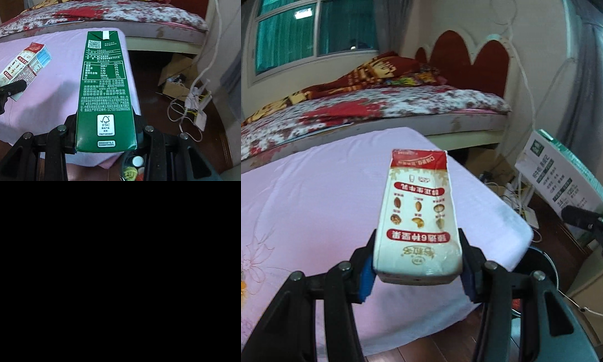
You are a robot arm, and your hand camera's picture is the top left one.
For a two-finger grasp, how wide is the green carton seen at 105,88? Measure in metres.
0.037 metres or so.
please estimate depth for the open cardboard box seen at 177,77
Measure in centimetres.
That's 87.7 centimetres.
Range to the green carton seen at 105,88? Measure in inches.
It's 3.4 inches away.
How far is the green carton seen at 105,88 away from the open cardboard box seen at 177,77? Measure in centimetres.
Around 100.3 centimetres, point to point.
